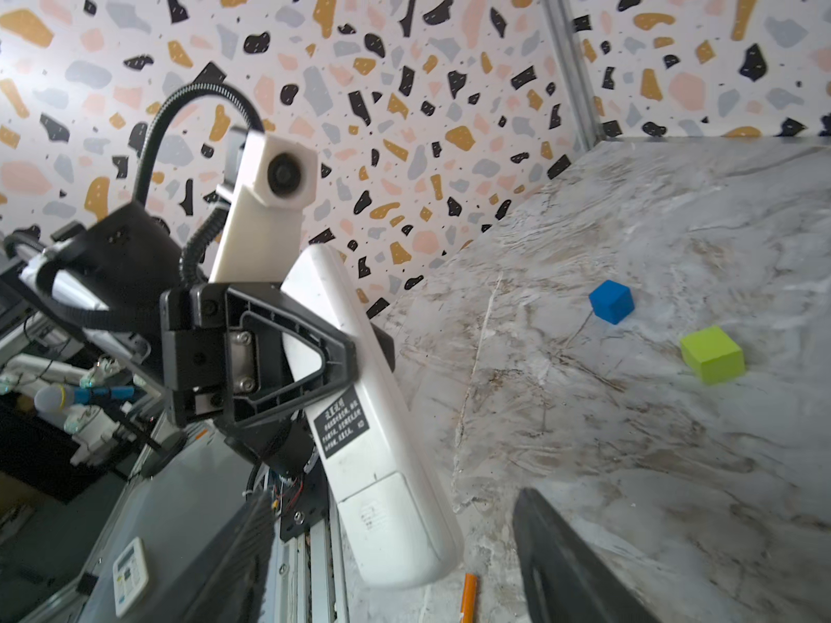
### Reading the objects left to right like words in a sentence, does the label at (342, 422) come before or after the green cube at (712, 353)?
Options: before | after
before

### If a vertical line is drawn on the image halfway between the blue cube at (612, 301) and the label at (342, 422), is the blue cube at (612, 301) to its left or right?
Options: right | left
right

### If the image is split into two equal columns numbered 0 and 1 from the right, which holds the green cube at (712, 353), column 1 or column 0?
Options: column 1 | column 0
column 0

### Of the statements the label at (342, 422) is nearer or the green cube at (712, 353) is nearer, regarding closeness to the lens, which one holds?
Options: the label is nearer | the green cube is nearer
the label is nearer

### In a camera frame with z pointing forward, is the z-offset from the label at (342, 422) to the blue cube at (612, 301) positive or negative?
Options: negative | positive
positive

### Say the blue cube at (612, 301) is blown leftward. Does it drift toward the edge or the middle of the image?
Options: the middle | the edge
the middle

